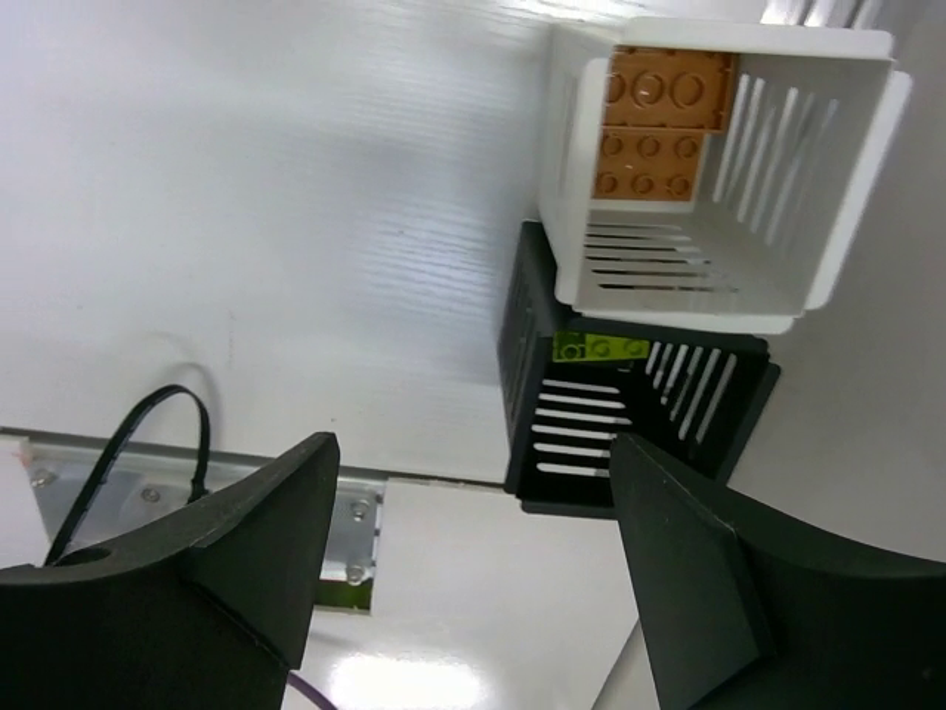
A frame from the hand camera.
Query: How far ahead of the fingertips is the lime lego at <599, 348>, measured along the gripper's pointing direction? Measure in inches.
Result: approx. 4.3 inches
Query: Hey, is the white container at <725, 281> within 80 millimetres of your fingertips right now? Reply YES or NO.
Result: NO
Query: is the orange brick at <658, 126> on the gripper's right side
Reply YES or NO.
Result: YES
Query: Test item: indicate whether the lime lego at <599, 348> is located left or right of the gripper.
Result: right
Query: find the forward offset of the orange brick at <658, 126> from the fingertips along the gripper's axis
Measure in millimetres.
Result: approx. 150 millimetres
